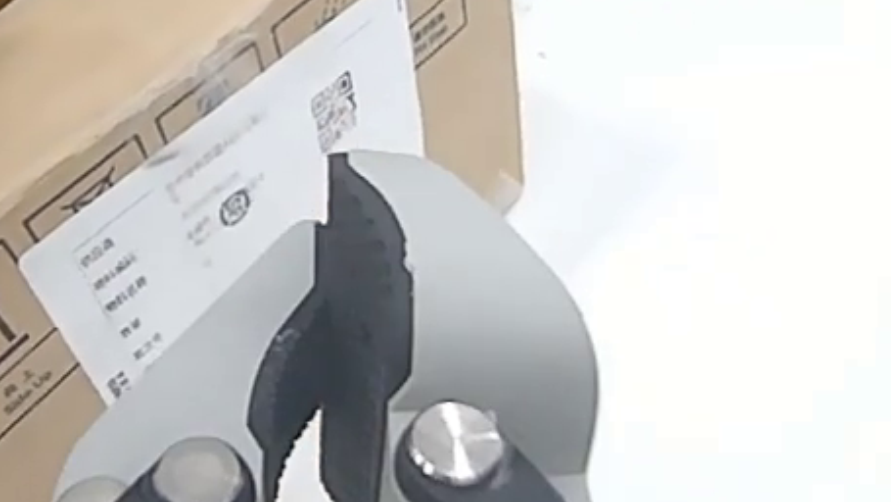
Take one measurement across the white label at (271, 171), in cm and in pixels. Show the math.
Real span ≈ 12.2 cm
Edge pixels: (60, 332), (414, 63)
Span in the image = sqrt((414 - 60)^2 + (332 - 63)^2) = 445 px
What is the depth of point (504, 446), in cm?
8.7
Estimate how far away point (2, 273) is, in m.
0.21
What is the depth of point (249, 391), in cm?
10.0
